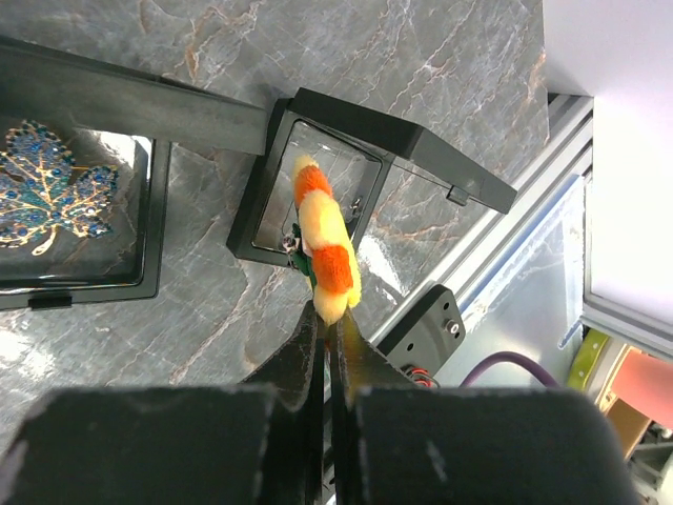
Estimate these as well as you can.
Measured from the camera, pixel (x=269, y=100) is 167 millimetres away.
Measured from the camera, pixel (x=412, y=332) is 287 millimetres away.
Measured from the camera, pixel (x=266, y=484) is 36 millimetres away.
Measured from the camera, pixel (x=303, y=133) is 180 millimetres away.
